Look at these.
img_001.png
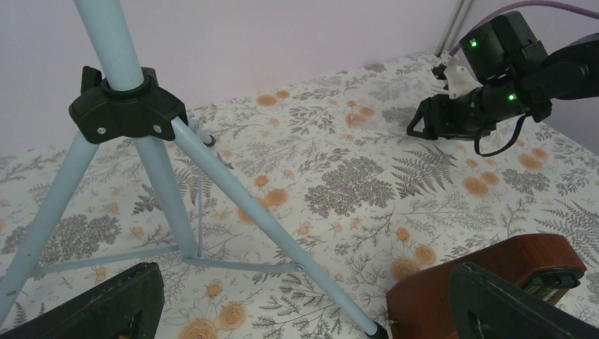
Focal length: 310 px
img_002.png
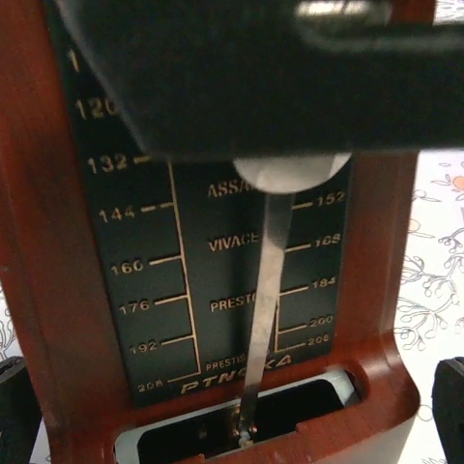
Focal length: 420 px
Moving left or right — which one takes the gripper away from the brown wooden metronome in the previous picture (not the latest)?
left
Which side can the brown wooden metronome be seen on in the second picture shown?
left
